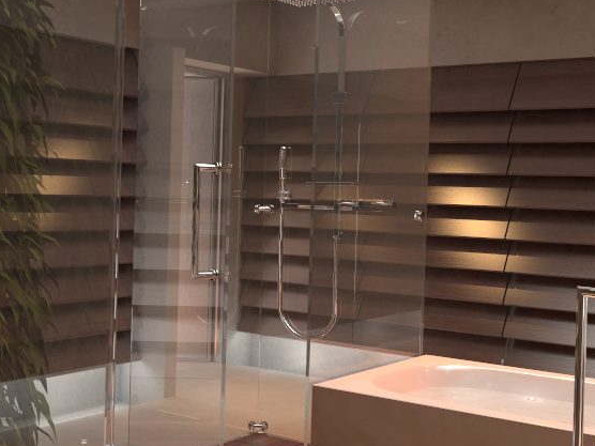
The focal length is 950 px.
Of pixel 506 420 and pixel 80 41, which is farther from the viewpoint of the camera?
pixel 506 420

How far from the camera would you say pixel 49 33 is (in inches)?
68.9

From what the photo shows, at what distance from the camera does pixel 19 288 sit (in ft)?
5.65

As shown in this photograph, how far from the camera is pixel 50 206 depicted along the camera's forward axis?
69.8 inches

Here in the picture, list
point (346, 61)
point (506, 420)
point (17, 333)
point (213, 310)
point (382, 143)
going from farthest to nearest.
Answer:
point (382, 143)
point (346, 61)
point (213, 310)
point (506, 420)
point (17, 333)

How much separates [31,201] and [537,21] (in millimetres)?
4398

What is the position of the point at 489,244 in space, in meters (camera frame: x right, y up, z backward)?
(1.14, -0.13, -5.74)

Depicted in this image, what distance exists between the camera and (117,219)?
6.30ft

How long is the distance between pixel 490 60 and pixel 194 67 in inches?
109

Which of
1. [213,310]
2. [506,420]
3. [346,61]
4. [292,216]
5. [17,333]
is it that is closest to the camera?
[17,333]

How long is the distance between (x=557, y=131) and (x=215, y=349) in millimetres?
2953

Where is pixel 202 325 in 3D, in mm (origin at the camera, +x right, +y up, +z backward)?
(-336, -363, -3359)

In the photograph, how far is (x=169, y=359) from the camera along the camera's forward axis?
3.61 meters

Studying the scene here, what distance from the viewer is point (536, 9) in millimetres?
5548

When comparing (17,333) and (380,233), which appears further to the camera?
(380,233)

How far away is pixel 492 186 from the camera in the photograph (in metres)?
5.70

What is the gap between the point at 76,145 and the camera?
1819 millimetres

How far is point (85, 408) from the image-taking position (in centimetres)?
187

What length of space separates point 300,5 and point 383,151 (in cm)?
92

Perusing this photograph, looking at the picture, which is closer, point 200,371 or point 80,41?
point 80,41

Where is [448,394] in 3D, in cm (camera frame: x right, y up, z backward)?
(60, -68, -381)

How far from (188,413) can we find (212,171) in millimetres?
890

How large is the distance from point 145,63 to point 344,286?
1.23 meters
